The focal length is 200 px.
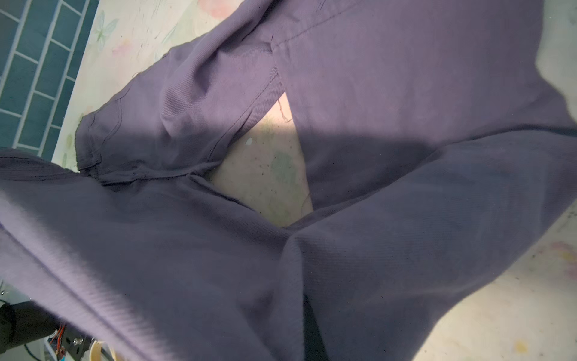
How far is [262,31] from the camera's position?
0.887 ft

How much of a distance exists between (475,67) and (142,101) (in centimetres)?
44.8

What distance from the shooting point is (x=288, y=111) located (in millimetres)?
251

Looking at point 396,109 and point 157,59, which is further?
point 157,59

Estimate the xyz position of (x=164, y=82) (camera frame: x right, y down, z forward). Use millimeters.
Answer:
(-201, -154, 319)

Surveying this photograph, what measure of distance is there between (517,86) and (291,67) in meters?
0.214

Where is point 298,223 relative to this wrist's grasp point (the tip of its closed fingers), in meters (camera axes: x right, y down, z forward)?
(0.008, -0.013, 0.129)

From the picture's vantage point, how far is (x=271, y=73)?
0.262 metres

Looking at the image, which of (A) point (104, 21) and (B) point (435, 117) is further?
(A) point (104, 21)

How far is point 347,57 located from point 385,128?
3.63 inches

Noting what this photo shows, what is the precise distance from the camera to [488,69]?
179mm

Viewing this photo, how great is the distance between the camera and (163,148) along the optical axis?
1.014ft

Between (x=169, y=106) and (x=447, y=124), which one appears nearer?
(x=447, y=124)

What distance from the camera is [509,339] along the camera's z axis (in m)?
0.153

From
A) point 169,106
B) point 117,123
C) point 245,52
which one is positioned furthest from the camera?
point 117,123

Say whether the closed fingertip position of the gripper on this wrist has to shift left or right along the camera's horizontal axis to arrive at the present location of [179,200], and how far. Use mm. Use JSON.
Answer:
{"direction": "left", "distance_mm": 141}

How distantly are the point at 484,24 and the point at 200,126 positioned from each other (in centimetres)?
32.9

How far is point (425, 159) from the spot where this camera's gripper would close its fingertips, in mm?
164

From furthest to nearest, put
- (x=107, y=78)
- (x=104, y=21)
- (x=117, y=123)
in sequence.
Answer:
(x=104, y=21)
(x=107, y=78)
(x=117, y=123)

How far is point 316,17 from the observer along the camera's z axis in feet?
0.816

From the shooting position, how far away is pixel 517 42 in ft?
0.570

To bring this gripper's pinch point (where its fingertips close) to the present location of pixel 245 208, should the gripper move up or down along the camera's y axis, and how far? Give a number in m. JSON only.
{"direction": "up", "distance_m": 0.027}

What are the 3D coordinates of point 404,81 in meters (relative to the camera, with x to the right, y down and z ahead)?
(0.112, -0.098, 0.203)

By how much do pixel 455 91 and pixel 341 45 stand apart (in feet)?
0.411

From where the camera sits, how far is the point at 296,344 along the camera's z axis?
0.068 metres

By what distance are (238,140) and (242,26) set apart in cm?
13.5

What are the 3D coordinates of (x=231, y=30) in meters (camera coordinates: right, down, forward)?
(-0.077, -0.185, 0.256)
